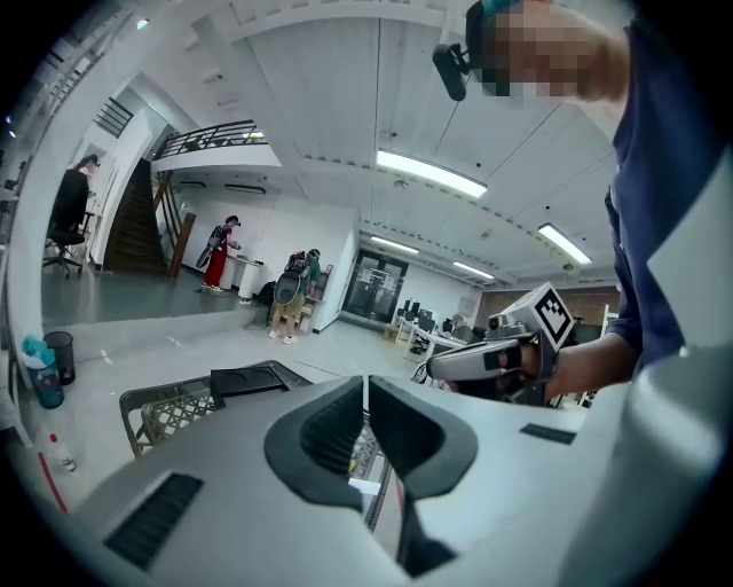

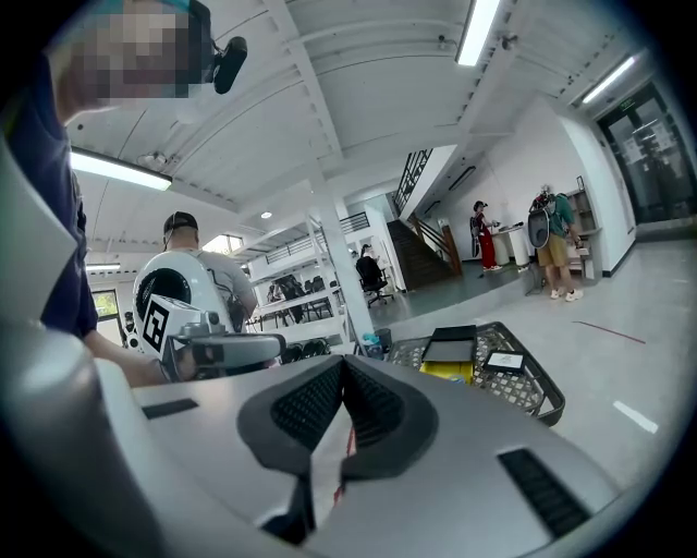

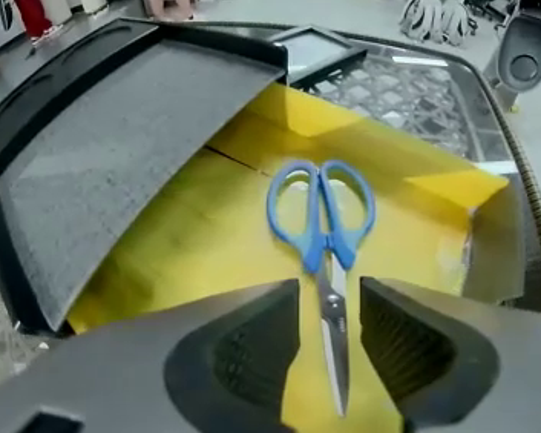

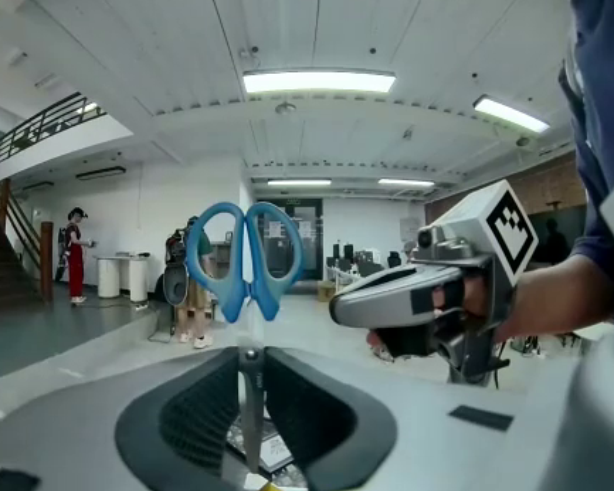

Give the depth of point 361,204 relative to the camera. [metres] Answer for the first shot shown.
From the lens, point 361,204 is about 3.14 metres away.

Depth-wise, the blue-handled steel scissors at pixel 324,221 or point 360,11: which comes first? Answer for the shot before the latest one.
Out of the blue-handled steel scissors at pixel 324,221 and point 360,11, closest to the camera is the blue-handled steel scissors at pixel 324,221.

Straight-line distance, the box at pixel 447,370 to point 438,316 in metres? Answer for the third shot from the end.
Straight-line distance, the box at pixel 447,370 to point 438,316: 1.76 metres.

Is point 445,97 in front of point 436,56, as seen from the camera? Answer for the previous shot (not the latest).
Yes

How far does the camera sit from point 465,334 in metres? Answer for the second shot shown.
Point 465,334 lies at roughly 0.59 metres from the camera.

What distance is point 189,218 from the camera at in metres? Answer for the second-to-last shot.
From where the picture was taken, point 189,218 is about 0.15 metres away.

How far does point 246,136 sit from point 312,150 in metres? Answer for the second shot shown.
The distance of point 312,150 from point 246,136 is about 0.86 metres.

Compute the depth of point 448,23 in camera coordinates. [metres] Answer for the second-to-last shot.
The range from the camera to point 448,23 is 1.17 metres.

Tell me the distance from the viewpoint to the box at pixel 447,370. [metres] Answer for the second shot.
The camera is separated from the box at pixel 447,370 by 0.51 metres.

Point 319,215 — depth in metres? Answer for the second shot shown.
The depth of point 319,215 is 2.09 metres.

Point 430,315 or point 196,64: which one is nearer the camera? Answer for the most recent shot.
Of point 430,315 and point 196,64, the camera is closer to point 430,315.

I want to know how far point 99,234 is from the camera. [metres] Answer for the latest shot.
From the lens, point 99,234 is about 2.61 metres away.

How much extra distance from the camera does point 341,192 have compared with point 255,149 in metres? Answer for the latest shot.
Seen from the camera, point 341,192 lies further off than point 255,149 by about 1.94 metres.

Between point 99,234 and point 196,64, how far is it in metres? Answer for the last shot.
Point 196,64 and point 99,234 sit about 3.29 metres from each other.

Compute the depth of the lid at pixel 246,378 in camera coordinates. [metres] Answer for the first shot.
From the lens, the lid at pixel 246,378 is about 0.41 metres away.

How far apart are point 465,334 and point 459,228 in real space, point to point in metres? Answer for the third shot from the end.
A string stretched from point 465,334 to point 459,228 would measure 4.85 metres.

